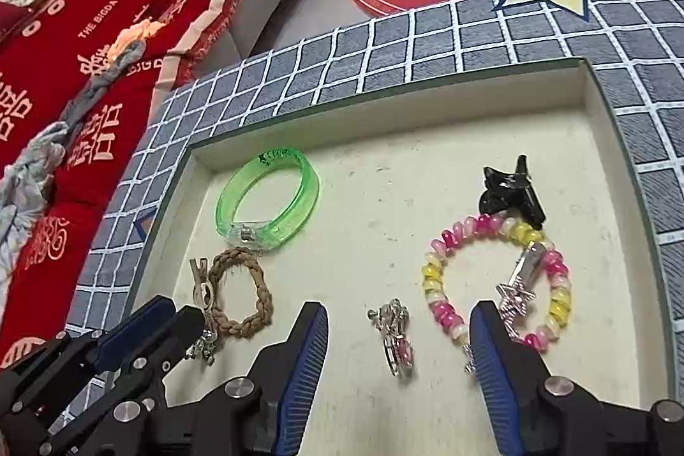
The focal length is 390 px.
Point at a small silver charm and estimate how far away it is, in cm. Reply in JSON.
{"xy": [391, 318], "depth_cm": 17.3}
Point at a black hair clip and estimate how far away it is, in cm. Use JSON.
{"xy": [508, 191], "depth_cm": 17.8}
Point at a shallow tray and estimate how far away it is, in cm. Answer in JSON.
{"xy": [398, 160], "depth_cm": 23.3}
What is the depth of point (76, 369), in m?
0.135
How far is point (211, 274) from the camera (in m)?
0.228
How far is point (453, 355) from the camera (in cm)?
16.3
